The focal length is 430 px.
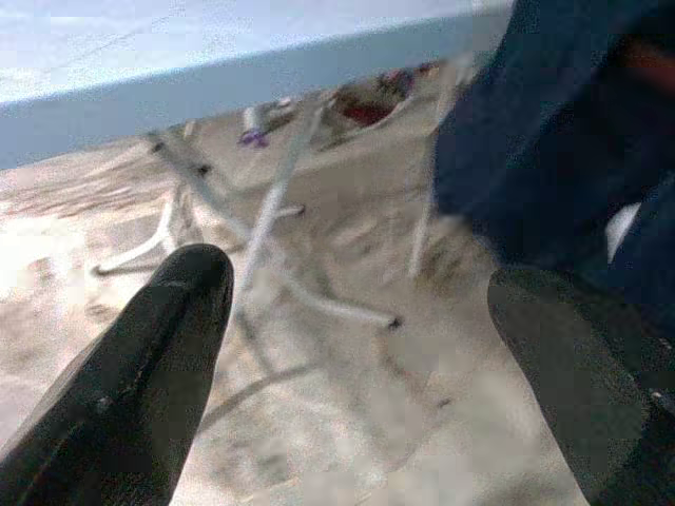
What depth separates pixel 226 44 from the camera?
1.154 feet

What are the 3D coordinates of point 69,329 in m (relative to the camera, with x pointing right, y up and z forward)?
(-0.603, -0.174, 0.945)

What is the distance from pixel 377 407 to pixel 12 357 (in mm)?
769

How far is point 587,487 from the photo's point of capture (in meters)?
0.070

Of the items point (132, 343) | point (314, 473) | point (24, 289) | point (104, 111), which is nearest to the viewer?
point (132, 343)

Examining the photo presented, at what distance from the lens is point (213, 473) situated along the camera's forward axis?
0.778 m

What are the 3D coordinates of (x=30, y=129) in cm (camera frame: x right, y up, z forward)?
(-20.6, 8.1, 28.3)

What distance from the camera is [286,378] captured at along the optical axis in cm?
89.8

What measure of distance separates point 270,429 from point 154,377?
0.844 meters

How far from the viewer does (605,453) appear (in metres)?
0.066

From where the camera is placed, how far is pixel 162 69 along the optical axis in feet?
1.046

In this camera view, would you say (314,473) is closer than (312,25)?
No

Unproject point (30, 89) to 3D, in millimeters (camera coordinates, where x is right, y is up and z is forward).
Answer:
(-217, 113, 297)

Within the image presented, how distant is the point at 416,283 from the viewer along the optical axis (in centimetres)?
108.9

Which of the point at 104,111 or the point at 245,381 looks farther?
the point at 245,381

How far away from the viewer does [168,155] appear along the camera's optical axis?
0.572m

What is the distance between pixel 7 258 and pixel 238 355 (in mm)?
680

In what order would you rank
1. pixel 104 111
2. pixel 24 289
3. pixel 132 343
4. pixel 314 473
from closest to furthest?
pixel 132 343 → pixel 104 111 → pixel 314 473 → pixel 24 289

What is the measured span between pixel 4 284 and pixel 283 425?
0.769m

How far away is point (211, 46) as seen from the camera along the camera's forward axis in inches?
13.79

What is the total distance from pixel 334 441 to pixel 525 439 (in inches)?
14.75

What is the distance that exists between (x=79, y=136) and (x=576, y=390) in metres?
0.334

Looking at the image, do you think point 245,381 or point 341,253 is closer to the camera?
point 245,381
